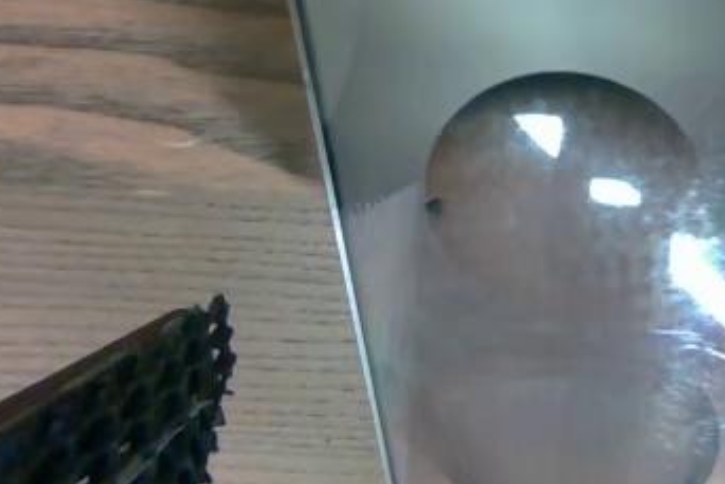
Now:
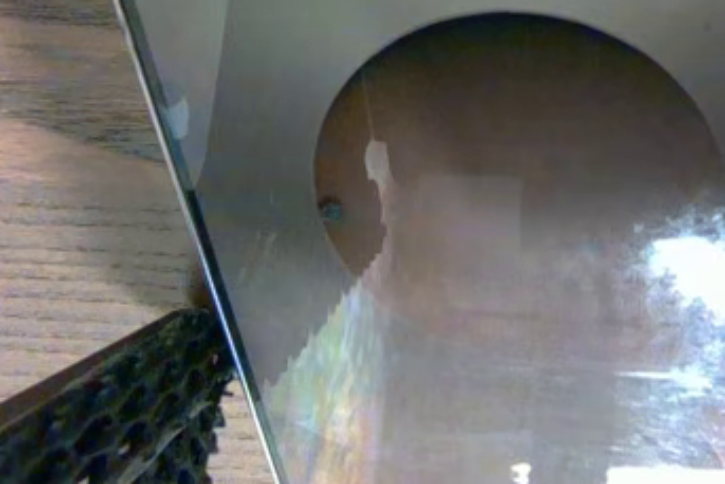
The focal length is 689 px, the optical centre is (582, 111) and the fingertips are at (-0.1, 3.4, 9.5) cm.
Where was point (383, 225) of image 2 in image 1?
[470, 217]
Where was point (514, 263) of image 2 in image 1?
[559, 245]
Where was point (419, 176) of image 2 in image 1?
[497, 183]
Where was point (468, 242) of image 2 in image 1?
[527, 229]
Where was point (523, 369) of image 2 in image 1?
[564, 327]
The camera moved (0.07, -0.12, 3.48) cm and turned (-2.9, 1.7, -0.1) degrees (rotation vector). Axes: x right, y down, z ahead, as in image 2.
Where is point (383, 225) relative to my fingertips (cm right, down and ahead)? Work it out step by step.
Same point in image 1: (470, 217)
Lens distortion: small
Corrected for the turn = (470, 217) rotated by (2.9, -1.7, 0.1) degrees = (450, 182)
Shift in x = 450 - 383 = 67 px
Pixels from centre = 450 - 582 = -132 px
Depth = (focal length · move right - pixels from centre · move ahead) / shift = (689 · 0.07 - (-132) · 3.48) / 67 = (48.23 - (-459.36)) / 67 = 507.59 / 67 = 7.6 cm
Right of the camera = (x - centre x) · depth / focal length = (383 - 582) · 7.6 / 689 = -2.2 cm
Down from the camera = (y - centre y) · depth / focal length = (225 - 111) · 7.6 / 689 = 1.3 cm
Offset = (right, down, depth) - fingertips = (-2.2, 1.3, 7.6) - (-0.1, 3.4, 9.5) = (-2.1, -2.1, -1.9) cm
Would the fingertips close on that exact spot? no
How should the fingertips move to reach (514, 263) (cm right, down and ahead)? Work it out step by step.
Same point in image 1: (559, 245)
Lens distortion: small
Corrected for the turn = (559, 245) rotated by (2.9, -1.7, 0.1) degrees = (539, 209)
Shift in y = 209 - 263 = -54 px
Pixels from centre = 209 - 111 = 98 px
Depth = (focal length · move down - pixels from centre · move ahead) / shift = (689 · (-0.12) - 98 · 3.48) / (-54) = (-82.68 - 341.04) / (-54) = -423.72 / (-54) = 7.8 cm
Right of the camera = (x - centre x) · depth / focal length = (514 - 582) · 7.8 / 689 = -0.8 cm
Down from the camera = (y - centre y) · depth / focal length = (263 - 111) · 7.8 / 689 = 1.7 cm
Offset = (right, down, depth) - fingertips = (-0.8, 1.7, 7.8) - (-0.1, 3.4, 9.5) = (-0.7, -1.7, -1.7) cm
Would the fingertips close on that exact spot? no
